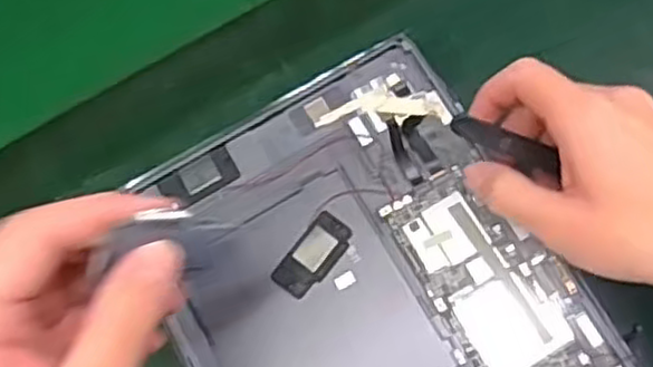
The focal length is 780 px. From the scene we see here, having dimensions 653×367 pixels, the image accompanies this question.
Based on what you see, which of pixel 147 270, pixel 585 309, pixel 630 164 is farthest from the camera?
pixel 585 309

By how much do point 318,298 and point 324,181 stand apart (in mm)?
55

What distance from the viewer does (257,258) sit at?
362mm

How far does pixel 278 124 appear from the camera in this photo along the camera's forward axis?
0.384 meters

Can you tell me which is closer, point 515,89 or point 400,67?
point 515,89

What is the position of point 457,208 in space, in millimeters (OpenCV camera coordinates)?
(60, 11, 358)

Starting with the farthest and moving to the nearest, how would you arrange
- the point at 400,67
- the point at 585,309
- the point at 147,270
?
the point at 400,67 > the point at 585,309 > the point at 147,270

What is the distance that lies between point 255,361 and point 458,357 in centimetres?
9.0

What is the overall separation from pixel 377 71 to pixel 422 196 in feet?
0.222

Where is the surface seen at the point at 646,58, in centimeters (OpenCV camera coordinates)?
(16.9, -6.6, 40.2)

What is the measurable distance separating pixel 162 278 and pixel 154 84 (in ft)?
0.629

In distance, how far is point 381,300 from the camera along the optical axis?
354mm

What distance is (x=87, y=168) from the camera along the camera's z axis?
411 mm

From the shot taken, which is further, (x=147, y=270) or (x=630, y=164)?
(x=630, y=164)

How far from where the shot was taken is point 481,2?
41.6 cm

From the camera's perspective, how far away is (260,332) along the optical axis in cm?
35.4

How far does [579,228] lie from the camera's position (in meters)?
0.309

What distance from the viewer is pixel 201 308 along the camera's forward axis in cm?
35.8

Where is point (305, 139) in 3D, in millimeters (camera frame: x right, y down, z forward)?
(-10, -21, 380)

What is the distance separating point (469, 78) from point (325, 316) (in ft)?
0.471

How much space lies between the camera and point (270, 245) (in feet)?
1.193

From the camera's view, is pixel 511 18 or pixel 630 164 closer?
pixel 630 164

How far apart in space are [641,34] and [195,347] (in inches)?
10.95
